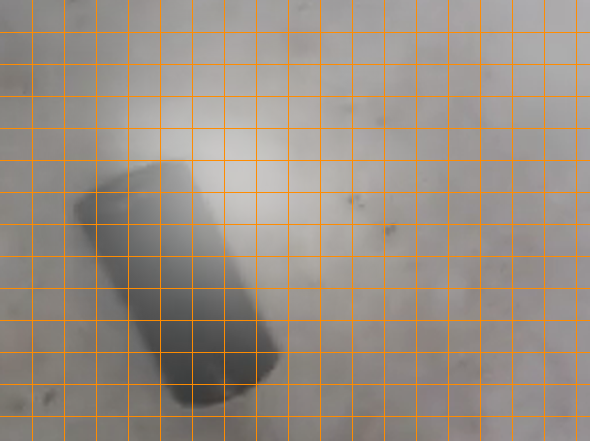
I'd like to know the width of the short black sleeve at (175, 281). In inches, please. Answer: 0.7 inches
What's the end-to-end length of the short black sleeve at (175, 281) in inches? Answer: 1.4 inches
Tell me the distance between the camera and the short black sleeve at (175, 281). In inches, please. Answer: 6.2 inches
